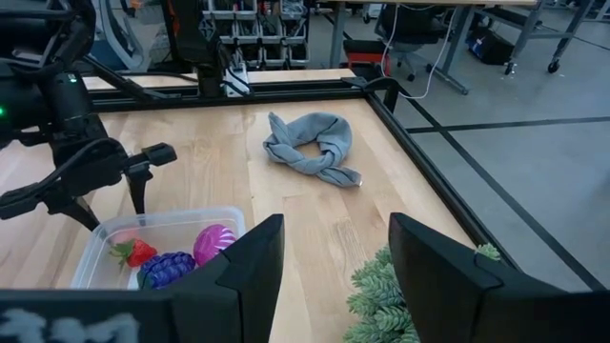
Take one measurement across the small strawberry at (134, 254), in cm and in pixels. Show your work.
Actual size ~ 3.1 cm
Edges: (130, 241), (137, 265)
Size in the image = sqrt((137 - 130)**2 + (265 - 241)**2) = 25 px
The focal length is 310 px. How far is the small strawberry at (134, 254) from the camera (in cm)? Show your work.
Distance = focal length * actual size / size in the image = 310 * 3.1 / 25 = 38.4 cm
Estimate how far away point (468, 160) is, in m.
2.034
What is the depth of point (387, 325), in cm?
23.4
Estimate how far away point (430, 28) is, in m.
2.849
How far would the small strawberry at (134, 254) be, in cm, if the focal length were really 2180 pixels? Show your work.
Distance = focal length * actual size / size in the image = 2180 * 3.1 / 25 = 270.3 cm
